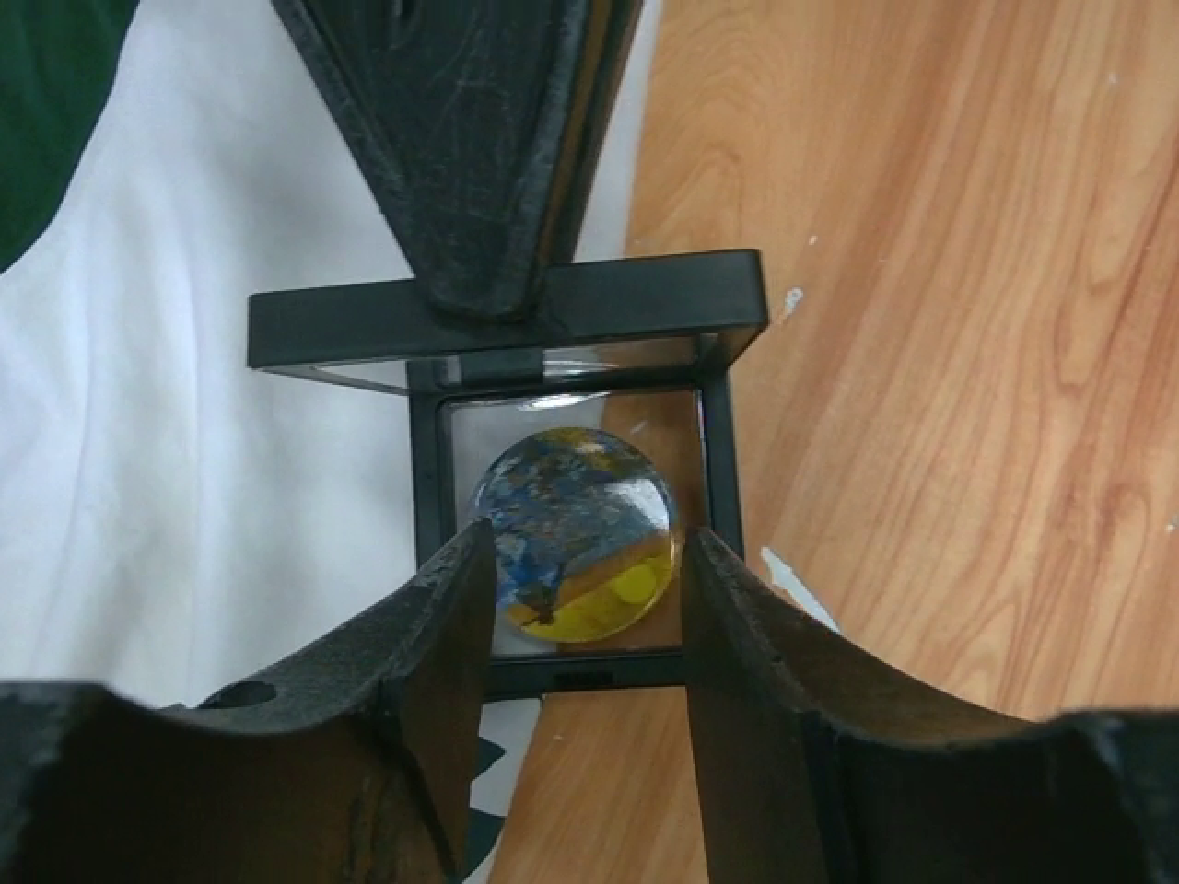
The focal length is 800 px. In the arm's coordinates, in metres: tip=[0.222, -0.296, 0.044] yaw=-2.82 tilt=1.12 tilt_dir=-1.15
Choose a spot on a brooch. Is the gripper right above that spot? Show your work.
Brooch: at (575, 516)
Spot straight below the gripper: (592, 544)
Offset right in the image ~ -0.003 m
Offset up in the image ~ 0.005 m
Image right, in the arm's axes = (cos(yaw), sin(yaw)) = (cos(-2.82), sin(-2.82)) = (-0.949, -0.316)
Image up, in the arm's axes = (-sin(yaw), cos(yaw)) = (0.316, -0.949)
Move = offset right * image right + offset up * image up = -0.003 * (-0.949, -0.316) + 0.005 * (0.316, -0.949) = (0.004, -0.004) m
New position = tip + move = (0.222, -0.296) + (0.004, -0.004) = (0.226, -0.300) m
Distance to move = sqrt(0.004**2 + (-0.004)**2) = 0.006 m
Lined up (within 0.02 m)? 0.006 < 0.02, so yes
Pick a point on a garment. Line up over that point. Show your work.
Garment: at (170, 424)
Spot straight below the gripper: (592, 544)
Offset right in the image ~ -0.105 m
Offset up in the image ~ 0.031 m
Image right, in the arm's axes = (cos(yaw), sin(yaw)) = (cos(-2.82), sin(-2.82)) = (-0.949, -0.316)
Image up, in the arm's axes = (-sin(yaw), cos(yaw)) = (0.316, -0.949)
Move = offset right * image right + offset up * image up = -0.105 * (-0.949, -0.316) + 0.031 * (0.316, -0.949) = (0.109, 0.004) m
New position = tip + move = (0.222, -0.296) + (0.109, 0.004) = (0.331, -0.292) m
Distance to move = sqrt(0.109**2 + 0.004**2) = 0.109 m
Lined up to begin with (within 0.02 m)? 0.109 >= 0.02, so no
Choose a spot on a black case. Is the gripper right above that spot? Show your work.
Black case: at (511, 310)
Spot straight below the gripper: (592, 544)
Offset right in the image ~ 0.002 m
Offset up in the image ~ 0.022 m
Image right, in the arm's axes = (cos(yaw), sin(yaw)) = (cos(-2.82), sin(-2.82)) = (-0.949, -0.316)
Image up, in the arm's axes = (-sin(yaw), cos(yaw)) = (0.316, -0.949)
Move = offset right * image right + offset up * image up = 0.002 * (-0.949, -0.316) + 0.022 * (0.316, -0.949) = (0.005, -0.022) m
New position = tip + move = (0.222, -0.296) + (0.005, -0.022) = (0.227, -0.318) m
Distance to move = sqrt(0.005**2 + (-0.022)**2) = 0.023 m
Lined up (within 0.02 m)? 0.023 >= 0.02, so no
